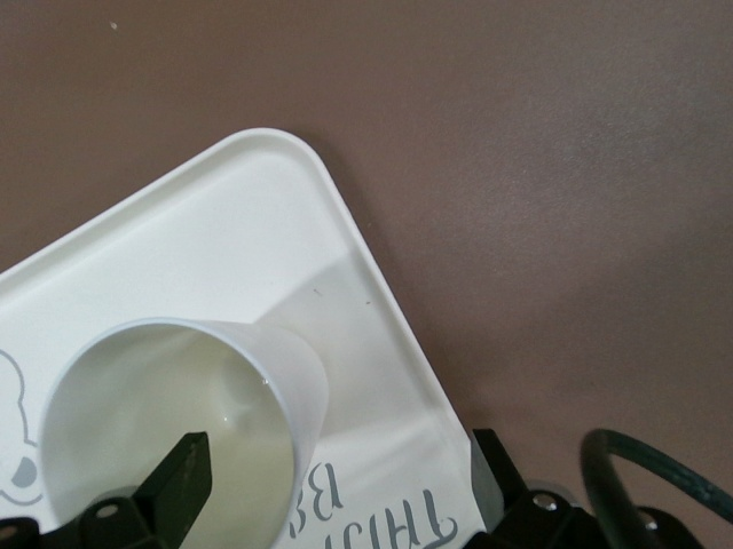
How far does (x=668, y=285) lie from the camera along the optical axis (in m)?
0.183

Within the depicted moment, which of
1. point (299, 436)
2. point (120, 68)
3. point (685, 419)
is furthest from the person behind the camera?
point (120, 68)

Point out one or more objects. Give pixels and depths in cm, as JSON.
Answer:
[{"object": "tray", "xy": [230, 219], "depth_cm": 20.6}, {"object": "cup", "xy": [162, 400], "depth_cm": 16.9}]

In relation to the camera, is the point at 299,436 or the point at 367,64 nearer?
the point at 299,436

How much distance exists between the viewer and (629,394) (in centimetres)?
18.4

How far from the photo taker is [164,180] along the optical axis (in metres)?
0.200

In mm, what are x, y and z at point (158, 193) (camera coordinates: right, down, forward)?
(-97, -38, 204)

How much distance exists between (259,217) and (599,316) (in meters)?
0.155

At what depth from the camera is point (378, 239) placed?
0.199 meters

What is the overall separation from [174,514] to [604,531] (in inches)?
4.30

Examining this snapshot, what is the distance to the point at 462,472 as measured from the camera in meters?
0.190

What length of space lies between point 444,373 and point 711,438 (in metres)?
0.111

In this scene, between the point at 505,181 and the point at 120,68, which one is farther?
the point at 120,68

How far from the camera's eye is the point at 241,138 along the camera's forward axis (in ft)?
0.645

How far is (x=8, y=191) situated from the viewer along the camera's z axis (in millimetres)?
224

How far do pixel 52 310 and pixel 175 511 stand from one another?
0.149m

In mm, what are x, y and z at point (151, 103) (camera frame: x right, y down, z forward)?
(-106, -84, 214)

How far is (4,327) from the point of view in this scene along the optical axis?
0.726ft
